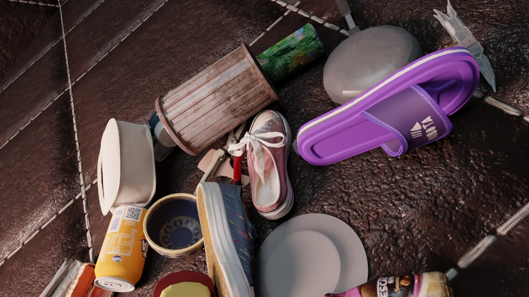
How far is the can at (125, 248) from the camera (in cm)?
69.1
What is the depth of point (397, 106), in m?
0.486
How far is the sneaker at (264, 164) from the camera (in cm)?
64.0
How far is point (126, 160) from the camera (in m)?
0.758
